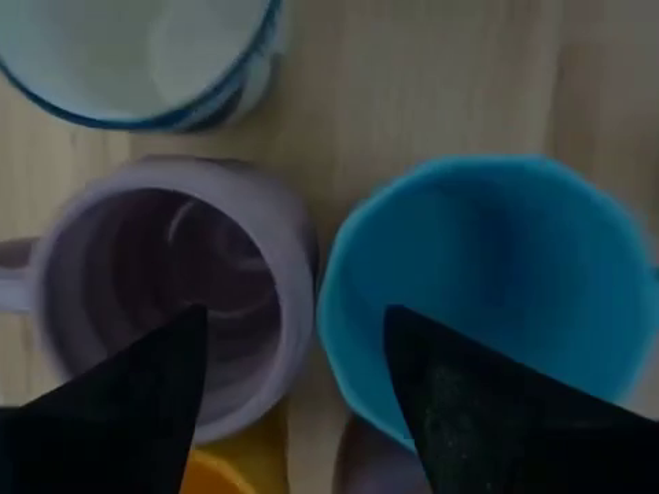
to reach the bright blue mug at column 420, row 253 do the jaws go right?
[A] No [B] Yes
[B]
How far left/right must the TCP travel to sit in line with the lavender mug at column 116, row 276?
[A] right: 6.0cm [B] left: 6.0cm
[B]
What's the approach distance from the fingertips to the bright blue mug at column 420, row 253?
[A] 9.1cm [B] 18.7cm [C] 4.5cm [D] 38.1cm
[A]
